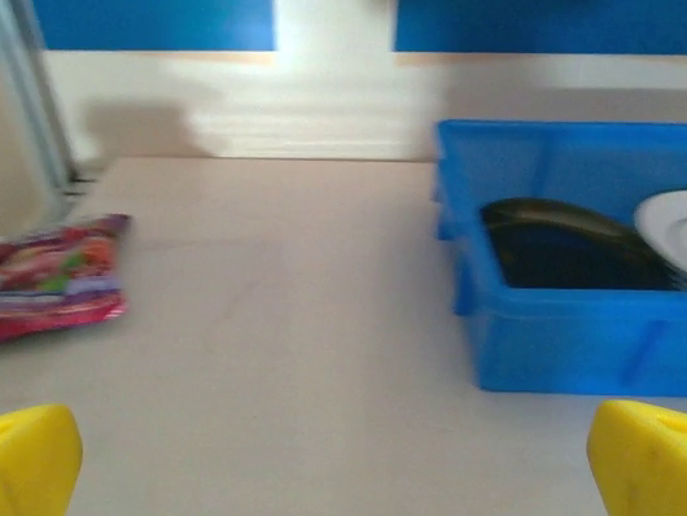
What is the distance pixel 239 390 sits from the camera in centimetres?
34.3

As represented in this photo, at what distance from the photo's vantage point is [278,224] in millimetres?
494

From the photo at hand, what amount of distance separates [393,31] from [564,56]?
0.185m

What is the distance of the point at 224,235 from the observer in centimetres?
47.9

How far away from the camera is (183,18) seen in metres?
0.510

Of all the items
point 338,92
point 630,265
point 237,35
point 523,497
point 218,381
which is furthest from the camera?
point 338,92

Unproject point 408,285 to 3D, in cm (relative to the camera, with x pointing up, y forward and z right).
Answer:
(-2.3, 42.8, 5.4)

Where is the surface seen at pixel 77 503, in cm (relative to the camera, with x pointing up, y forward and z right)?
(-13.7, 28.1, -14.9)

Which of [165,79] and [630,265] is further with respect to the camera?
[165,79]

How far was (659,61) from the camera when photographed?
54.2 centimetres

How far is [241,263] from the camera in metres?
0.447

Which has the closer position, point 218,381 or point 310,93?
point 218,381

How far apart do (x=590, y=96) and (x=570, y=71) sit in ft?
0.130

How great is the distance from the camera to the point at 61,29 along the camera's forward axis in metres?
0.514

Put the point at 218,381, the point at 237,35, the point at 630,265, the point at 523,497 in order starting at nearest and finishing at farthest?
the point at 523,497
the point at 218,381
the point at 630,265
the point at 237,35

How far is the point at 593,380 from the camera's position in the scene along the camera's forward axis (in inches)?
13.28

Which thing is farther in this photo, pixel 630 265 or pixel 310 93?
pixel 310 93

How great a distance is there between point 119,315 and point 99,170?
0.963 ft

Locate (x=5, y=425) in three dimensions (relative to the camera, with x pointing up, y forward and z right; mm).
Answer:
(-28, 82, -55)

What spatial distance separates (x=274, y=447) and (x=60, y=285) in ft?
0.650

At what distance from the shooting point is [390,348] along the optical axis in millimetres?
376

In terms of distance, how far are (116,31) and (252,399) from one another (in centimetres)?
41.7

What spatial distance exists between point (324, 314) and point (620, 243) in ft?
0.794
